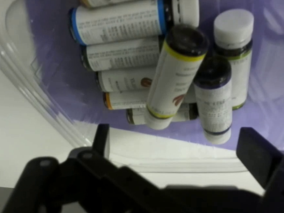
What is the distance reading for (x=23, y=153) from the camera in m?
0.38

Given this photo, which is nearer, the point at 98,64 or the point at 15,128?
the point at 98,64

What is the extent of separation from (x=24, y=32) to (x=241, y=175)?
34.5 cm

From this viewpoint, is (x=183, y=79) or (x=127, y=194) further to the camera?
(x=183, y=79)

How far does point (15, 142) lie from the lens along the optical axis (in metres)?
0.35

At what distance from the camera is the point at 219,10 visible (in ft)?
0.51

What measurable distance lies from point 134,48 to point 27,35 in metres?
0.09

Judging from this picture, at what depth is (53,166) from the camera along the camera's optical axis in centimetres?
10.3

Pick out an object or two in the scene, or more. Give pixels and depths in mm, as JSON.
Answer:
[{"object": "dark-banded bottle", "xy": [213, 106], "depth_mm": 164}, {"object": "bowl", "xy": [31, 93], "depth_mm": 245}, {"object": "yellow-banded bottle", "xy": [176, 80], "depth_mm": 139}]

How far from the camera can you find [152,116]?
173mm

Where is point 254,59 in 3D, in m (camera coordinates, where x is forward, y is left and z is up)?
(0.183, -0.084, 0.035)

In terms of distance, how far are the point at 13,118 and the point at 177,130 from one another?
203 millimetres

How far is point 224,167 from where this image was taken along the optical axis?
0.35m

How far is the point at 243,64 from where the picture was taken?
0.16m

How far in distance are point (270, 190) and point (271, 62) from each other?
0.414 feet

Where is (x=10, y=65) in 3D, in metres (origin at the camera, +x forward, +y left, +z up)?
(0.213, 0.120, 0.038)

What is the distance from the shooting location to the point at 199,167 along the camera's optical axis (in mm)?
360

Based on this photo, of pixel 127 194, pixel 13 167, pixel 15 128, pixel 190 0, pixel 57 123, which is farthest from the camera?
pixel 13 167
